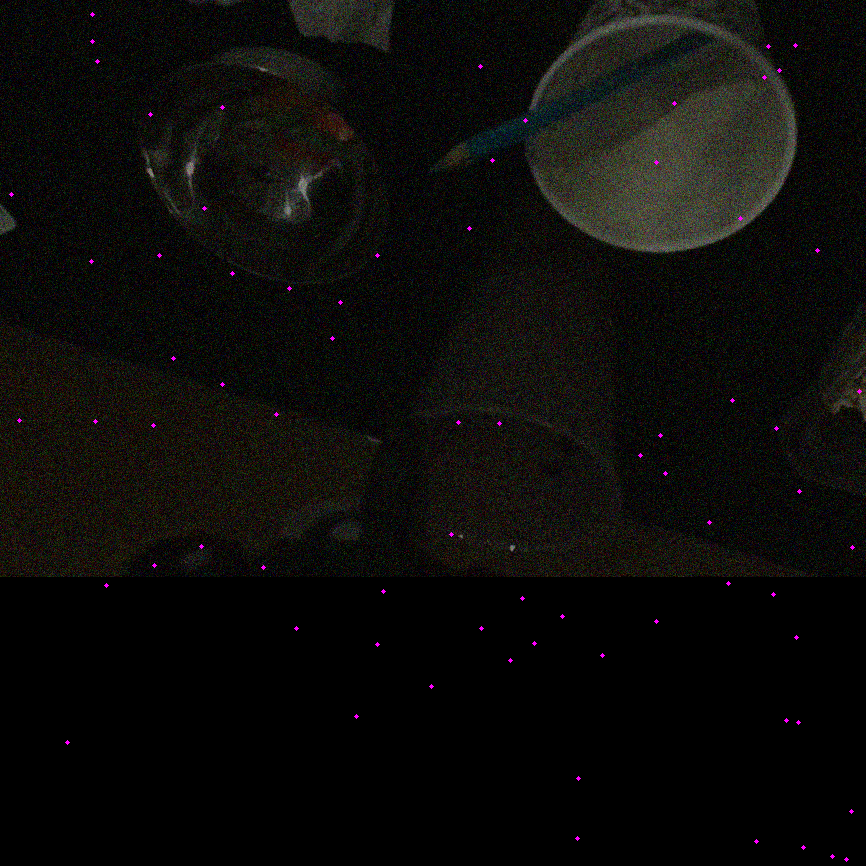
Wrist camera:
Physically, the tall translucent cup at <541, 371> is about 164 mm in length.
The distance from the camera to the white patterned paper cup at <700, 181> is 316 mm.
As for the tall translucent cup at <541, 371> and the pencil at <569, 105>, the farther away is the tall translucent cup.
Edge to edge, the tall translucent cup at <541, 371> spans 81 mm.
